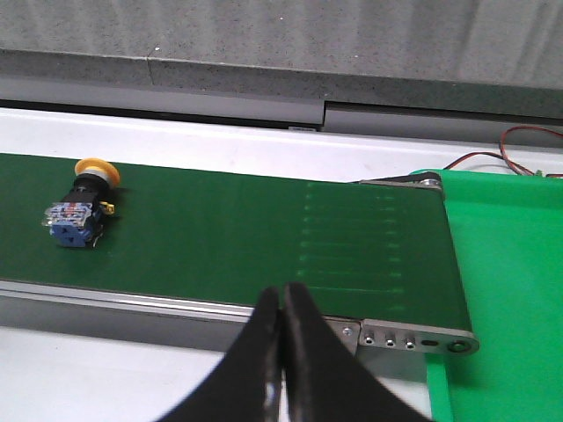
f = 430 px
Measured from the camera, is pixel (191, 122) farther than pixel (530, 113)? Answer yes or no.
Answer: yes
Now find how far pixel (191, 122) is from pixel (131, 307). [centimeters] Leave out the unit.
Answer: 34.4
What's the camera's distance to pixel (56, 142) (centimeters)? Leave out the unit.
Answer: 57.5
Length of the straight line joining pixel (56, 142) and pixel (133, 221) (centimeters)? Leave out the unit.
Answer: 27.4
